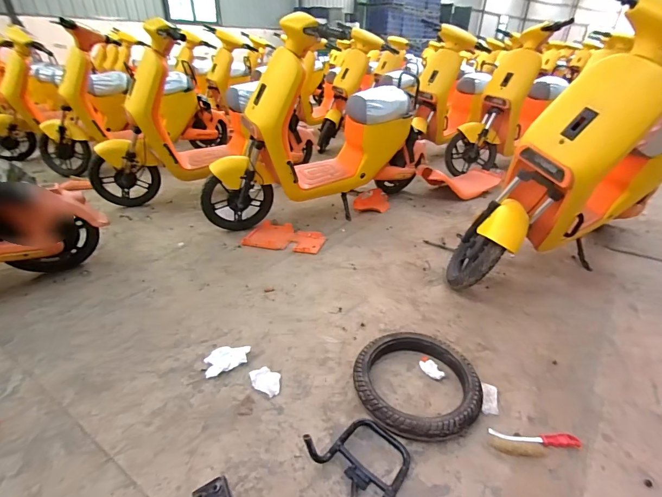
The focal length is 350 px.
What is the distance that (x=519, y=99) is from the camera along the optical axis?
2295 mm

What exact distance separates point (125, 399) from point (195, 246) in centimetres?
86.3

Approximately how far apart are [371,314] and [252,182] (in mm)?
897

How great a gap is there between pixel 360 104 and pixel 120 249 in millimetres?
1375

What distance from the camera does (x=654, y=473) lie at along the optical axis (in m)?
0.83

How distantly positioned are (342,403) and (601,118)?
45.52 inches

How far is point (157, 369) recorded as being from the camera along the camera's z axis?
103.9cm

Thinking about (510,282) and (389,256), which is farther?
(389,256)

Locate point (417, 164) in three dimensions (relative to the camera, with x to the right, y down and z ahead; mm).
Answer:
(553, -539, 2234)

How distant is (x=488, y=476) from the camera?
821 mm

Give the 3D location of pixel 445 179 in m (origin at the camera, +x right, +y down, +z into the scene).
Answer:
(0.712, -0.428, 2.167)

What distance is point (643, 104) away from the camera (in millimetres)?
1006

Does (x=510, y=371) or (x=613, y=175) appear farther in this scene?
(x=613, y=175)

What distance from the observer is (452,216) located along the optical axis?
6.742 ft

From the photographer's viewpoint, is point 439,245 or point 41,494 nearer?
point 41,494

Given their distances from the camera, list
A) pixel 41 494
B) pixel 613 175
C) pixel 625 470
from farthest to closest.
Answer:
1. pixel 613 175
2. pixel 625 470
3. pixel 41 494

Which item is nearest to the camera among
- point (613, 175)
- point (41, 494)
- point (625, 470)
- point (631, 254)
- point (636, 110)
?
point (41, 494)

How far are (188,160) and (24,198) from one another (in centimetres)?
95.7

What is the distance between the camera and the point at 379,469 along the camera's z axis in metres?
0.83

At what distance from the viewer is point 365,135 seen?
1.88 metres

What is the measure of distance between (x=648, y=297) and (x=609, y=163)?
2.273 ft

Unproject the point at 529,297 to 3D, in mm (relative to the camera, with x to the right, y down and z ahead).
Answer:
(795, 194, 1390)

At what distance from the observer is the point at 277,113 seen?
4.969ft
